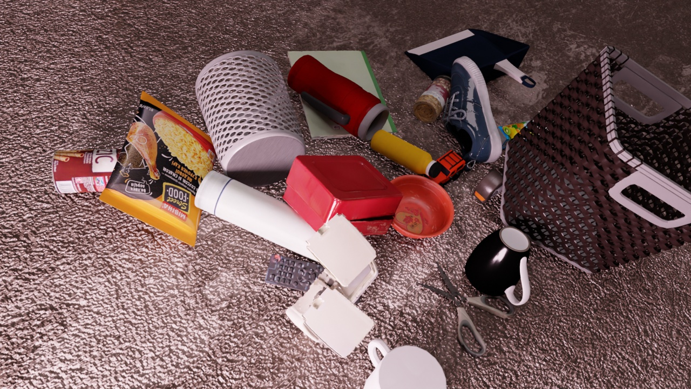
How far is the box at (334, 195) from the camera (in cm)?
79.0
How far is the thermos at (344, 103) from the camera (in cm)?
95.2
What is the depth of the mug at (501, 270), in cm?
79.4
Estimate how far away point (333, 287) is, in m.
0.60
